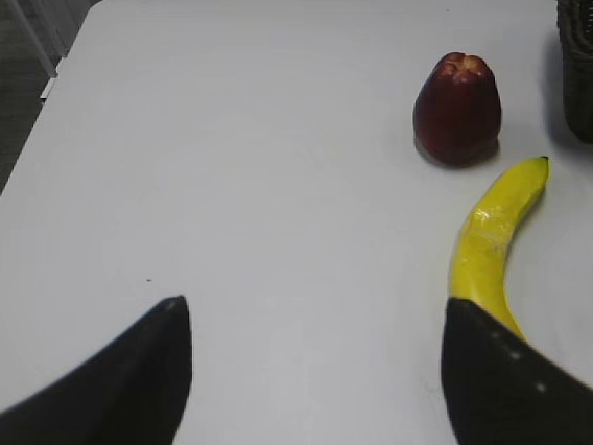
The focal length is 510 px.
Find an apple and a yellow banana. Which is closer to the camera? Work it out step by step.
Apple: at (457, 108), depth ≈ 40.6 cm
Yellow banana: at (491, 240), depth ≈ 35.0 cm
Comparison: 35.0 < 40.6
Closer: yellow banana
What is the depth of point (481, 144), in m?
0.416
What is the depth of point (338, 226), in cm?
40.5
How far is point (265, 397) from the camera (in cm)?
32.3
